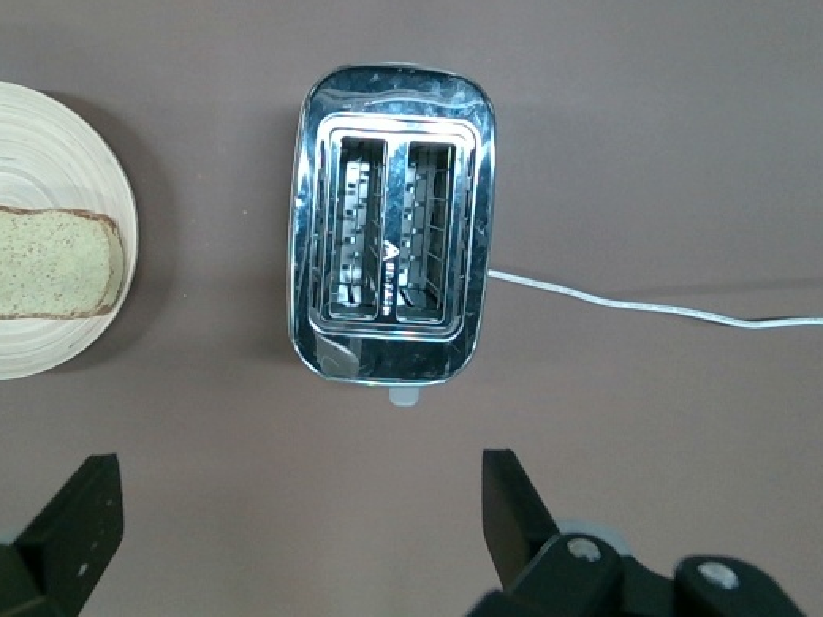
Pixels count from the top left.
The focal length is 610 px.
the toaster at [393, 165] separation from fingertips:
0.333 metres
